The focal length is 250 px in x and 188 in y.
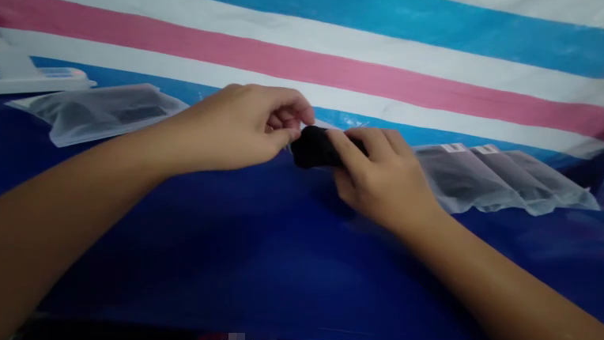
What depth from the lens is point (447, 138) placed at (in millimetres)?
504

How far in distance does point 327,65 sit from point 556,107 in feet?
1.39

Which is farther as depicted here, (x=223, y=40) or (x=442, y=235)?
(x=223, y=40)

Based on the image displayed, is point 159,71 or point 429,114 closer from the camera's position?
point 159,71

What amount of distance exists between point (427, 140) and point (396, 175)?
36.3 cm

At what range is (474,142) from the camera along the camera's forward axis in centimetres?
49.8

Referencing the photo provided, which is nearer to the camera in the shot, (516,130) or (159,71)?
(159,71)

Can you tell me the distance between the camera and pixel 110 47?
39.1 cm

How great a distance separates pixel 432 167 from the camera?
1.267 feet

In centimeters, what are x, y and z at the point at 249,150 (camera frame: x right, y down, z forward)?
(-3.7, -1.9, 17.7)

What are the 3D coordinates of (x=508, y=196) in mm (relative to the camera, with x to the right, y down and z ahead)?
(280, 47, 327)

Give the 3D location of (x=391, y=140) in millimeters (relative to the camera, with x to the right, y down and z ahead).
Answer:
(84, -36, 223)

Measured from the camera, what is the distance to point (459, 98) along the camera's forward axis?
0.43m

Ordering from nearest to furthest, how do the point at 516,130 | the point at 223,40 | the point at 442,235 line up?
the point at 442,235, the point at 223,40, the point at 516,130

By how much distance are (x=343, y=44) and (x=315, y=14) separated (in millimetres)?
69

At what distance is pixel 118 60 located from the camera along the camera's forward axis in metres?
0.40

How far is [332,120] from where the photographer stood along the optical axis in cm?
49.7

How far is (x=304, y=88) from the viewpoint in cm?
44.6

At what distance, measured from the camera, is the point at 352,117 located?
1.627 feet

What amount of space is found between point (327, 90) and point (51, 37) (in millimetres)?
442

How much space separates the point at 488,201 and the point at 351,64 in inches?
13.79

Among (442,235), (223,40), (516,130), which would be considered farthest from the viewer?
(516,130)

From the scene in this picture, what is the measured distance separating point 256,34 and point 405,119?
0.33m
